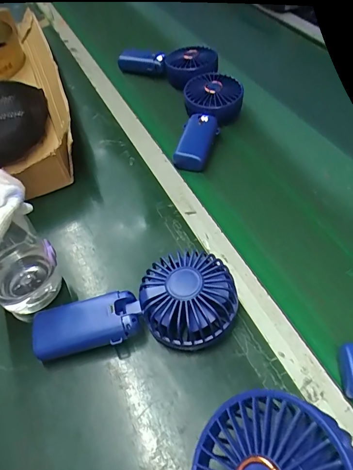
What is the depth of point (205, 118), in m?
0.508
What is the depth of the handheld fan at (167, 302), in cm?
32.8
